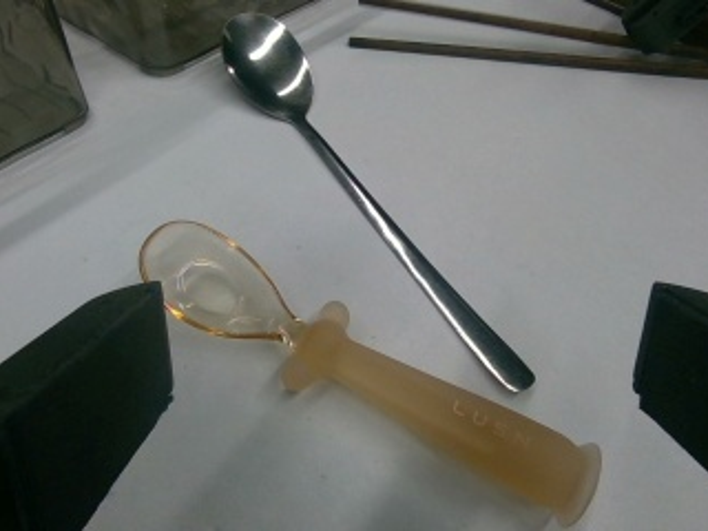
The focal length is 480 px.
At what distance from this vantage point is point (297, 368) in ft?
0.42

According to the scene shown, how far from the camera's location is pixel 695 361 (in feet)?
0.23

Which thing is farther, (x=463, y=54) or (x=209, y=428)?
(x=463, y=54)

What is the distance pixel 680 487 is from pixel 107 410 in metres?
0.14

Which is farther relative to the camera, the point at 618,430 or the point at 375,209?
the point at 375,209

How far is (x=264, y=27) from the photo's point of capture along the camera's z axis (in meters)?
0.20

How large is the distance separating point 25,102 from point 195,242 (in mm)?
72

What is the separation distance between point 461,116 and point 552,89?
0.06 m

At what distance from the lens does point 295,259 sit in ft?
0.51

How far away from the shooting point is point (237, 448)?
0.12 meters

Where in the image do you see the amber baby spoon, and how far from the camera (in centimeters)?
(355,383), 12.4 centimeters

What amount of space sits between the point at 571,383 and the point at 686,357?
7.5cm

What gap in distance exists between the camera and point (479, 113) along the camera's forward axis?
0.722 ft

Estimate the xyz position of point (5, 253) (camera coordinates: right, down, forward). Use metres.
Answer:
(-0.104, -0.004, 0.142)

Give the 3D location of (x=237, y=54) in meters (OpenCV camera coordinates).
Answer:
(-0.047, -0.085, 0.191)

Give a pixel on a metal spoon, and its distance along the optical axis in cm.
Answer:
(377, 211), 17.3 cm

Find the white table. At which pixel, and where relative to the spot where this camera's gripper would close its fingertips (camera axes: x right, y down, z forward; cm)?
[607,200], offset (9.4, -3.3, 8.4)

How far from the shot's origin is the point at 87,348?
0.202 ft

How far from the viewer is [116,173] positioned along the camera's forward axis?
6.57 inches

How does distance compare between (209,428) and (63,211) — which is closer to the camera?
(209,428)
